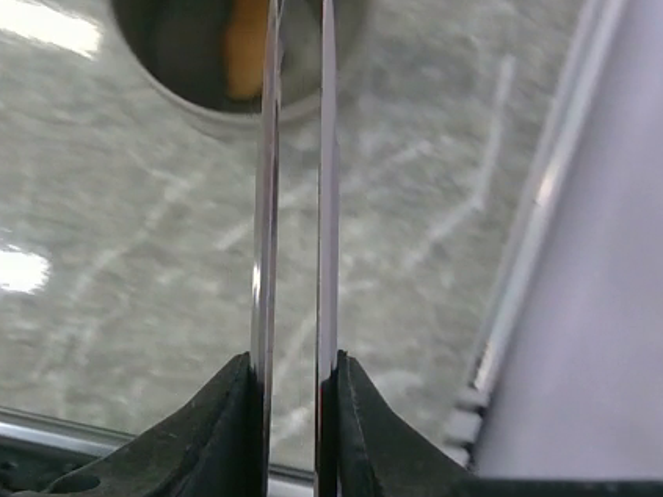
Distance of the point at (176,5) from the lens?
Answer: 368 mm
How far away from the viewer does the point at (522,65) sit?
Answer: 418 mm
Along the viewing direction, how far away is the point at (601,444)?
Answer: 363 mm
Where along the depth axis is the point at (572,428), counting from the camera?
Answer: 392 mm
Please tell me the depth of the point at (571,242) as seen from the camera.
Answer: 445 mm
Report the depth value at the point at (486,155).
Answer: 422 mm
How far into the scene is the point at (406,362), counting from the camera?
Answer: 431 mm
